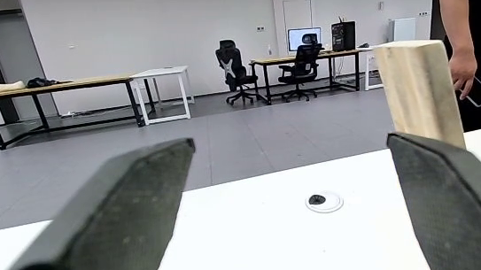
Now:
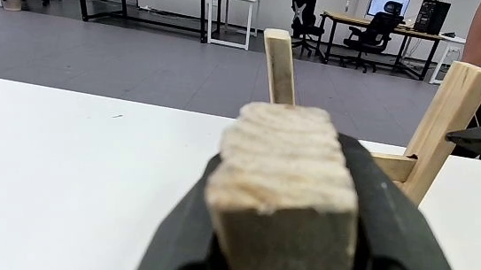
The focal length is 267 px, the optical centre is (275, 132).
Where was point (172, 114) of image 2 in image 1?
hidden
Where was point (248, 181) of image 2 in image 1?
moved
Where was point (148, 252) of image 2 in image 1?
on the gripper
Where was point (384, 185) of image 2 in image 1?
on the gripper
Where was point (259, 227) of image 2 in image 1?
moved
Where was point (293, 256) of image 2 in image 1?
moved
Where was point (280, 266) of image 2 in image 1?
moved
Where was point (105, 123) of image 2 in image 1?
hidden
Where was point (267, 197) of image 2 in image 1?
moved
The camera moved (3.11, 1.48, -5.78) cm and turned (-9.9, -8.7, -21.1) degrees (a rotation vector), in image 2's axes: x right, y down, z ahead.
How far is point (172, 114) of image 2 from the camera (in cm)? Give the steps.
Match in image 1: hidden, so can't triangulate
Estimated depth ≈ 51.8 cm
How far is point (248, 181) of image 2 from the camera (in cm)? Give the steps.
Match in image 1: it moved, so can't triangulate
Estimated depth ≈ 6.3 cm
